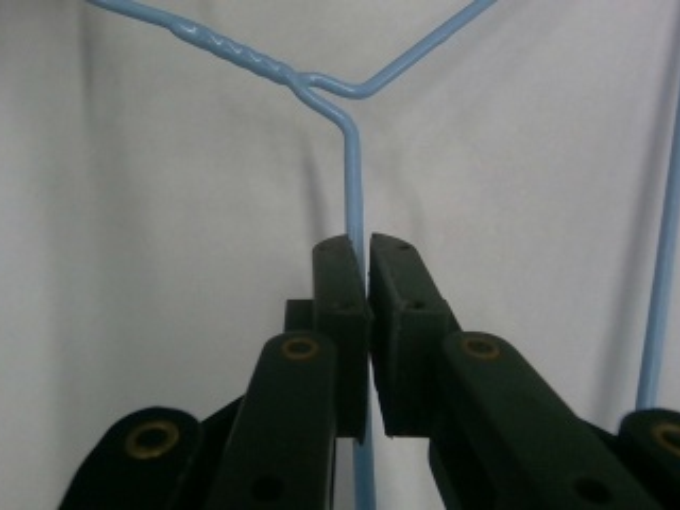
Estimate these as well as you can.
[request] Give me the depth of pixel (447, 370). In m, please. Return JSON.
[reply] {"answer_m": 0.069}
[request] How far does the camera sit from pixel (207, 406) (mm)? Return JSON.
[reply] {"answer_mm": 131}
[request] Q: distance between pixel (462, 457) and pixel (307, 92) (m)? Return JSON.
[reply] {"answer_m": 0.134}
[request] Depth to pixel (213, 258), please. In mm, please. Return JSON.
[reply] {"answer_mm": 146}
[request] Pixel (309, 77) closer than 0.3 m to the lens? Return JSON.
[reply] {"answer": true}
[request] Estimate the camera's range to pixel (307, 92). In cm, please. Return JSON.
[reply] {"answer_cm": 16.4}
